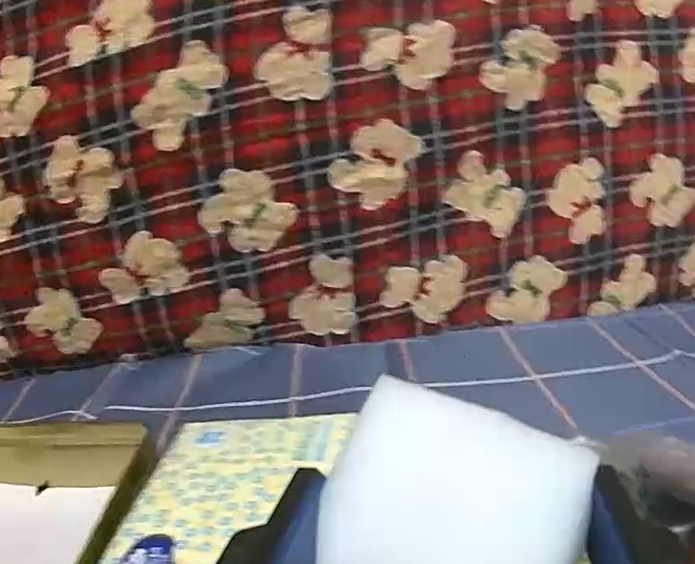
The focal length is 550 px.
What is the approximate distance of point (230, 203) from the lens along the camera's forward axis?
430 millimetres

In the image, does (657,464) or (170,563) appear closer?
(170,563)

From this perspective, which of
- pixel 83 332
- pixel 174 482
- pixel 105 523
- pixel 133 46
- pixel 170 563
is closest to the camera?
pixel 170 563

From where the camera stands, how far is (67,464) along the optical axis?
27.3cm

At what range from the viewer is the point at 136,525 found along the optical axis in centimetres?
18.1

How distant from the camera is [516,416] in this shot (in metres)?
0.330

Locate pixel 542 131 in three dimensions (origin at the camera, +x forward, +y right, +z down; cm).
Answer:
(44.2, 16.5, -13.5)

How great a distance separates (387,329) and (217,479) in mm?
299

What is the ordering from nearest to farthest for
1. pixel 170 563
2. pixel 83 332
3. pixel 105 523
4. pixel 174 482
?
pixel 170 563 < pixel 105 523 < pixel 174 482 < pixel 83 332

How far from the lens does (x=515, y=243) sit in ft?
1.549

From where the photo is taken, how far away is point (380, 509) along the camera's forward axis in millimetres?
103

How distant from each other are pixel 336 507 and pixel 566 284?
0.436 meters

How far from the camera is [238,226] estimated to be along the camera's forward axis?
1.435 feet

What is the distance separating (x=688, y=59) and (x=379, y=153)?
0.317 meters

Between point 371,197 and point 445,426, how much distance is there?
0.343 meters

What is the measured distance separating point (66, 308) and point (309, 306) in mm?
225

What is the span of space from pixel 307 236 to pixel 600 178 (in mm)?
270

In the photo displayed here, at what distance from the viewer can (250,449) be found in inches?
8.77

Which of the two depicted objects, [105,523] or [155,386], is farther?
[155,386]

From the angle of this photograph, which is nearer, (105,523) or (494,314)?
(105,523)

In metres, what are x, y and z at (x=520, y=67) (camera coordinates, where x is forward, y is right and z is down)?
(0.419, 0.138, -0.186)

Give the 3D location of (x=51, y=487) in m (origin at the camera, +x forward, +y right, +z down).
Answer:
(0.278, -0.186, 0.115)

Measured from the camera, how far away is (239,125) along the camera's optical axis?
0.411m
